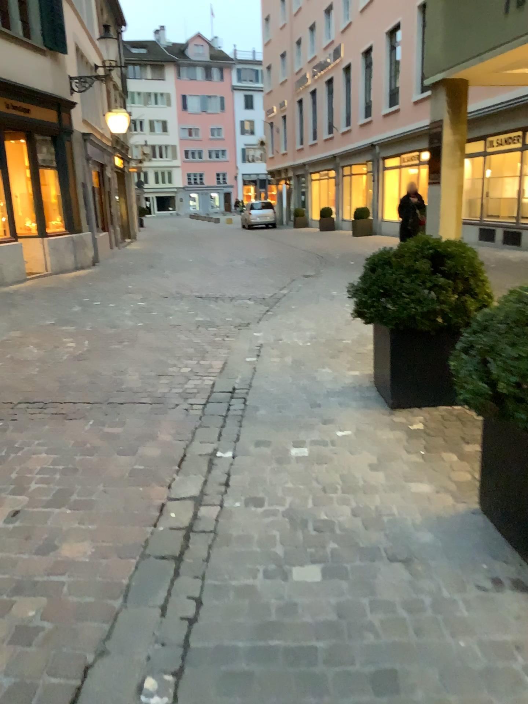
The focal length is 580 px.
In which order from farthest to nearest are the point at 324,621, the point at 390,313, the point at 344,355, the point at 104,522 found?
the point at 344,355, the point at 390,313, the point at 104,522, the point at 324,621

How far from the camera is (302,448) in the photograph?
3.07m

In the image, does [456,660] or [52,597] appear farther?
[52,597]

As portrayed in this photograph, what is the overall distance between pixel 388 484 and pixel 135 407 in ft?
5.85

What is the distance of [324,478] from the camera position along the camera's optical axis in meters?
2.72

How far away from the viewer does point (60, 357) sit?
4.93 m

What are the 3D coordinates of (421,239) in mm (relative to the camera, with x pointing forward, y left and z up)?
(3627, -985, 655)

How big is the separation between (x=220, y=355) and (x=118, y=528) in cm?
266

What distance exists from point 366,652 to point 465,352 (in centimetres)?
107

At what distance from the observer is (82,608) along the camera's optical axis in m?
1.89

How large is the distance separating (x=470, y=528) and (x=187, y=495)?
1.21 metres

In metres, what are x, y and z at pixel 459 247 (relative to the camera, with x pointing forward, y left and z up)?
(3.52, -1.19, 0.59)

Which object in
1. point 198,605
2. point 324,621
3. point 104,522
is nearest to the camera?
point 324,621

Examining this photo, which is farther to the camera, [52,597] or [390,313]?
[390,313]

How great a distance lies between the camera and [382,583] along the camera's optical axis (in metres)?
1.97

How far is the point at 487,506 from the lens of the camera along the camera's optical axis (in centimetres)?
219

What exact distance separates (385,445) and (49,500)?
166 centimetres

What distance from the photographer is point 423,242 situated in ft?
11.8

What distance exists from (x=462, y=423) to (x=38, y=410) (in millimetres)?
2581

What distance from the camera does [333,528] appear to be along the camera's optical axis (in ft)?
7.57

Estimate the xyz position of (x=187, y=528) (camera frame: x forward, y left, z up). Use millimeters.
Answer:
(2361, 308, -746)

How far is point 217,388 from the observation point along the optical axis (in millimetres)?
4086
